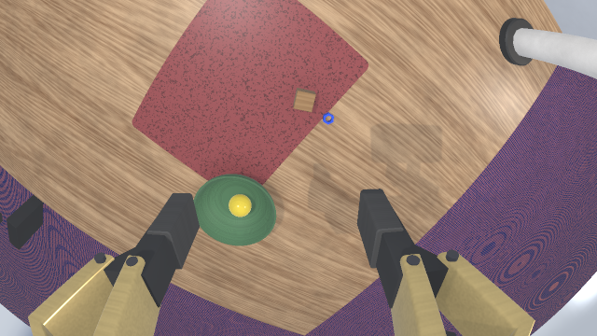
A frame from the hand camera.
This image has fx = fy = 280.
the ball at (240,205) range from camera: 0.460 m
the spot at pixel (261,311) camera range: 0.655 m
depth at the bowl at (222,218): 0.506 m
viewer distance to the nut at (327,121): 0.437 m
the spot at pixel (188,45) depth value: 0.381 m
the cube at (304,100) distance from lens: 0.400 m
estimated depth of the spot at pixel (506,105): 0.435 m
